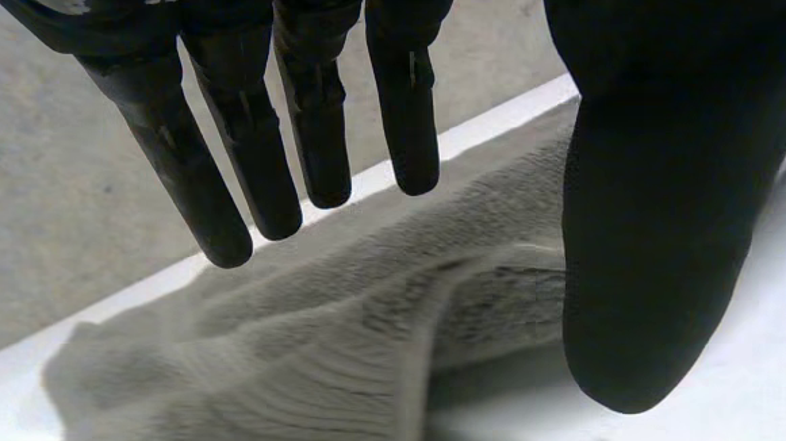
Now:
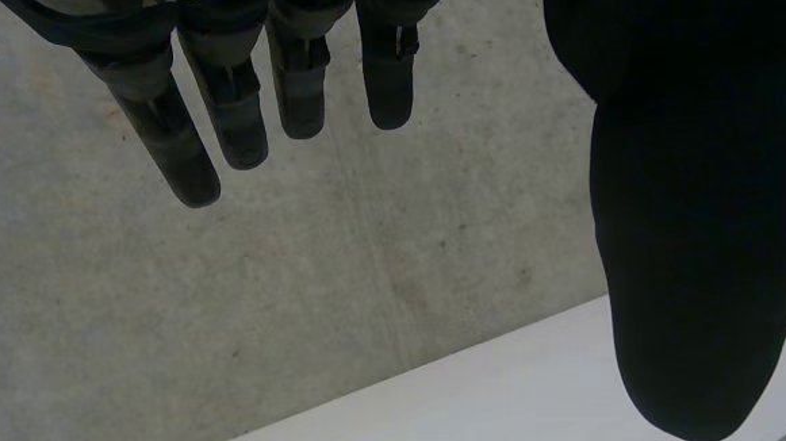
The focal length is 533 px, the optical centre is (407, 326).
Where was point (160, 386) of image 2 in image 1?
[22, 235]
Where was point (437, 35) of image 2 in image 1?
out of view
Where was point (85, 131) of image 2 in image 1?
out of view
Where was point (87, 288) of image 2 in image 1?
out of view
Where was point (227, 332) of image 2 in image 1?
[92, 163]
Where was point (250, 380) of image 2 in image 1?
[134, 220]
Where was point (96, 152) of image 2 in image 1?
out of view
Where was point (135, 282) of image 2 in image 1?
out of view
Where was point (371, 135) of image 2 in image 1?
out of view
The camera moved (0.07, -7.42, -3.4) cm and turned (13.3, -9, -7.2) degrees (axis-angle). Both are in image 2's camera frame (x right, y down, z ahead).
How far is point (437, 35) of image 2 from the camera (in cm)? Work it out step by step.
Same point in image 1: out of view, so can't triangulate
Depth by eye ≈ 71.6 cm
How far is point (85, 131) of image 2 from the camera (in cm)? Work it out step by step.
Same point in image 1: out of view, so can't triangulate
Depth by eye ≈ 58.3 cm
